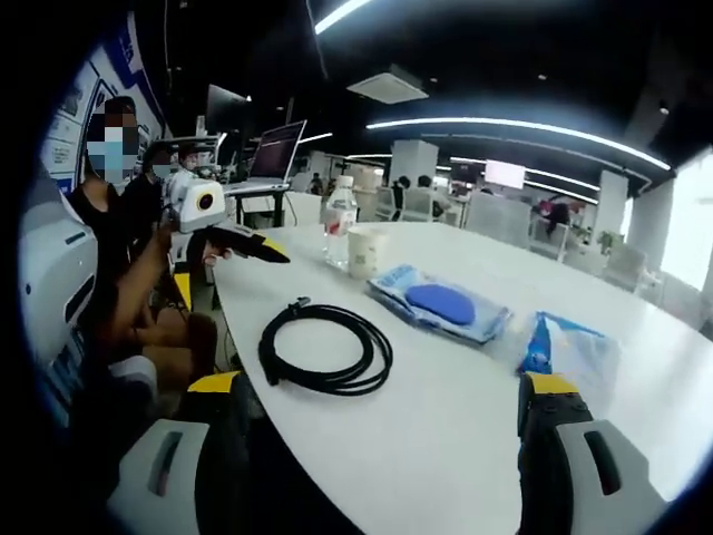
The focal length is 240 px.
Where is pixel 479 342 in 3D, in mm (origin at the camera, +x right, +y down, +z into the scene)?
(124, 86, 260)

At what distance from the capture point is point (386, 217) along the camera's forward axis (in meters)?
3.777

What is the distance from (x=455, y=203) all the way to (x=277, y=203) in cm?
332.5

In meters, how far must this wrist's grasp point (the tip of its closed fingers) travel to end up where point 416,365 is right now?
0.116

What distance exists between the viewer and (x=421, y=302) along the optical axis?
335mm

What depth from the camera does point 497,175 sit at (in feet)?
9.770

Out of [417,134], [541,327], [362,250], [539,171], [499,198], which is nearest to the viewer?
[541,327]

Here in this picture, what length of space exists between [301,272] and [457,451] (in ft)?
1.235

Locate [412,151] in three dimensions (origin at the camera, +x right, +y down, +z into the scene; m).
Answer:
(0.791, -2.746, 4.837)

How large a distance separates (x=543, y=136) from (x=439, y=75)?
99.64 inches

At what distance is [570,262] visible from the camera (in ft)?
7.323

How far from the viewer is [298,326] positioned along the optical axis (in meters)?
0.269

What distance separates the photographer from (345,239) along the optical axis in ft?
1.478

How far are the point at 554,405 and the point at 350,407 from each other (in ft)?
0.513

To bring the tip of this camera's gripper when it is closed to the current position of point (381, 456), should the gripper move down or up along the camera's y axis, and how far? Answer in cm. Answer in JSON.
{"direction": "down", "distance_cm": 7.6}

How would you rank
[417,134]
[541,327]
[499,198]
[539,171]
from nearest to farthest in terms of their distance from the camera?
1. [541,327]
2. [499,198]
3. [539,171]
4. [417,134]

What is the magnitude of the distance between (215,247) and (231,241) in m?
0.039

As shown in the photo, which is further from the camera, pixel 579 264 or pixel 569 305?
pixel 579 264

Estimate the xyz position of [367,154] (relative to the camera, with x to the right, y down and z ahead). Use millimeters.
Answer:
(-258, -2795, 5131)

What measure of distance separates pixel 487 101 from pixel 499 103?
20.7 centimetres

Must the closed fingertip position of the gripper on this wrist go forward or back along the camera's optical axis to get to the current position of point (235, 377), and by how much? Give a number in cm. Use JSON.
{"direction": "back", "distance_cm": 3.7}

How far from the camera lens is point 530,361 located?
0.669ft

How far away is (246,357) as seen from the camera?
203mm

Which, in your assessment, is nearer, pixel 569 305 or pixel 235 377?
pixel 235 377

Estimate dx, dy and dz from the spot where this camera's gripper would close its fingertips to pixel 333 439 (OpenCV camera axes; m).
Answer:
(-0.044, 0.069, 0.013)

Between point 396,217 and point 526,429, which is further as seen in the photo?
point 396,217

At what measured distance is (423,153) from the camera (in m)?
4.843
